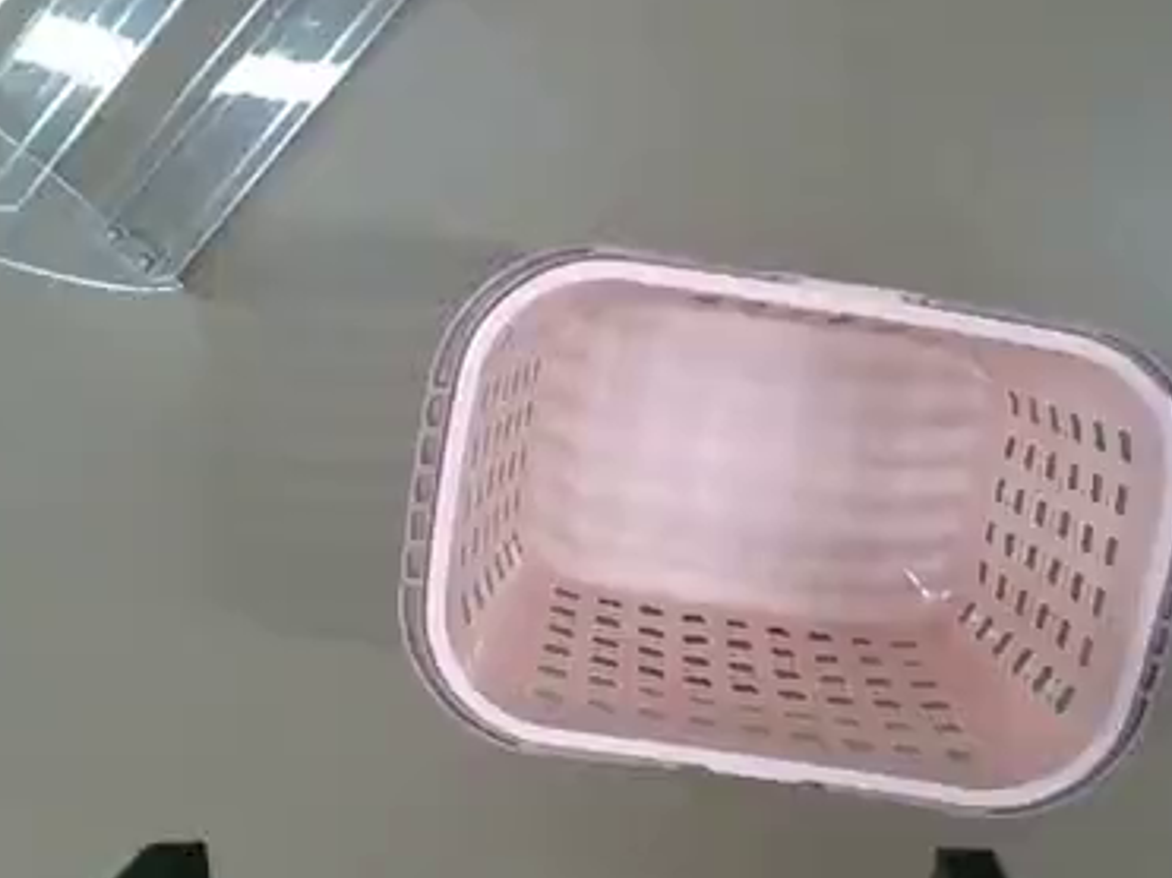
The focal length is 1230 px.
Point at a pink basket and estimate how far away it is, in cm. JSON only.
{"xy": [1063, 547], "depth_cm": 54.8}
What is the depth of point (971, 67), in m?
0.607
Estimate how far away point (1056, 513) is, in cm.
55.5
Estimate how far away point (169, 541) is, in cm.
64.5
